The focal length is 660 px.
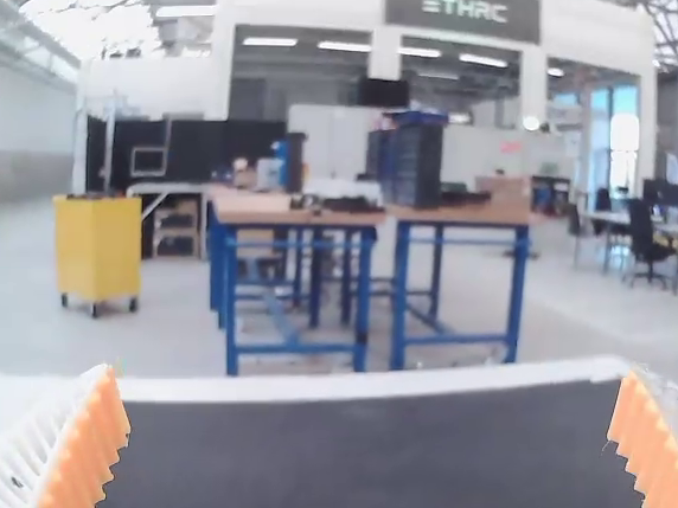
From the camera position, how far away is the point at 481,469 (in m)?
0.79

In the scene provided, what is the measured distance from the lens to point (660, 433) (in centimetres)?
10.0

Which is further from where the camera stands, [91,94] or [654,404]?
[91,94]

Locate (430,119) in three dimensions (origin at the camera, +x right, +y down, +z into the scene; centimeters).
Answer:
(42.5, -63.6, 299.6)

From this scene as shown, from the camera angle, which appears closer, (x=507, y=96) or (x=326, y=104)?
(x=326, y=104)

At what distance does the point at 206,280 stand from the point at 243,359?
2199 mm

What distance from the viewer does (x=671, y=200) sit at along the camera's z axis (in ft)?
21.26

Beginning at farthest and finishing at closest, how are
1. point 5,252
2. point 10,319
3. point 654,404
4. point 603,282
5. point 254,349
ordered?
1. point 603,282
2. point 5,252
3. point 10,319
4. point 254,349
5. point 654,404

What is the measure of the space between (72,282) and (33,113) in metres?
3.73

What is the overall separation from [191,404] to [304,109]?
486.1 cm

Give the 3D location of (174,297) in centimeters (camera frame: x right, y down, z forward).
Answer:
(-123.2, 32.1, 475.5)

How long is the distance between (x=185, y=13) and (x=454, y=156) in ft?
10.50

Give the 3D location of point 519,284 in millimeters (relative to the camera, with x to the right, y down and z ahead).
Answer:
(955, 160, 3372)

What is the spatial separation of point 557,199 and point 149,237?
4.62 meters

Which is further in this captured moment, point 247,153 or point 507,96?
point 507,96

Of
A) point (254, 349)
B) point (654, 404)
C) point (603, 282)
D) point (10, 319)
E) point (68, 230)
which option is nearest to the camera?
point (654, 404)

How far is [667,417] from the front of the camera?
0.331 ft

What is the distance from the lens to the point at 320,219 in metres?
2.91

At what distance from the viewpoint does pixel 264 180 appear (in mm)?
4677

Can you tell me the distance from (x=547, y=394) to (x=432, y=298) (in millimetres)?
3258

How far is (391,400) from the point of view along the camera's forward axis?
1.05 meters

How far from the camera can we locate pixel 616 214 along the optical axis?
23.734 ft

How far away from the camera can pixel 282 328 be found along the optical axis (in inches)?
140.63
